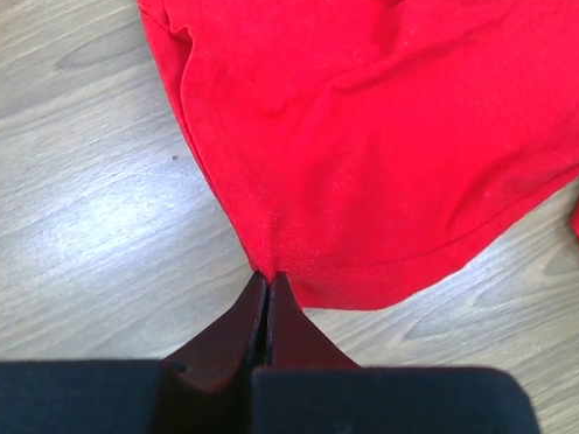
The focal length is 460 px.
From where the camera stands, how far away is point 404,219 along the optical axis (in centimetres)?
24.0

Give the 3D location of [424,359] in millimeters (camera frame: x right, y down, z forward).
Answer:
(77, 82, 260)

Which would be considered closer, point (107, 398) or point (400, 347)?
point (107, 398)

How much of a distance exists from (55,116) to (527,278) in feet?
0.904

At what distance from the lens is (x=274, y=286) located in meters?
0.127

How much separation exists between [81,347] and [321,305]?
13.3 cm

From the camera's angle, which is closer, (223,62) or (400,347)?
(223,62)

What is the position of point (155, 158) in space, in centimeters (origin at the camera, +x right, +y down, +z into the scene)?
(-7.1, -3.1, 24.4)

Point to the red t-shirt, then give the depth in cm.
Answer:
(404, 114), 24.1 cm

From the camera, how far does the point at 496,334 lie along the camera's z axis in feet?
0.861

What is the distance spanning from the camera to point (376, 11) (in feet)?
0.793

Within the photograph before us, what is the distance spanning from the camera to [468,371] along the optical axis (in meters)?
0.033

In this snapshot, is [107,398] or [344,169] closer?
[107,398]

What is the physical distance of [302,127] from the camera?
0.775 ft

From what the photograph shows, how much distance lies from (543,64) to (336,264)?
0.516ft

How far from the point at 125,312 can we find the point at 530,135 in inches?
9.45

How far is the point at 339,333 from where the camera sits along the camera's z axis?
0.256 m

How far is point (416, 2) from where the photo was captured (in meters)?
0.236
